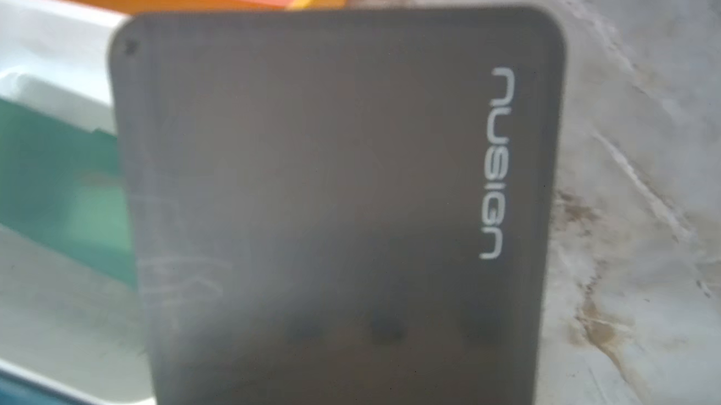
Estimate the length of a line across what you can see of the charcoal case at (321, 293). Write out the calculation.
Real size ~ 6.8 cm
Edges: (141, 293), (542, 293)
Apparent size = 542 - 141 = 401 px
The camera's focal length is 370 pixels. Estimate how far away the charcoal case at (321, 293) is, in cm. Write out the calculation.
Depth = focal length * real size / apparent size = 370 * 6.8 / 401 = 6.3 cm
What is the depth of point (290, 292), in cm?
6.2
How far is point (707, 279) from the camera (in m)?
0.188
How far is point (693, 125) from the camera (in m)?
0.191
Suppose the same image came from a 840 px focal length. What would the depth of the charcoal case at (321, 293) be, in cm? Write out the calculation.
Depth = focal length * real size / apparent size = 840 * 6.8 / 401 = 14.2 cm
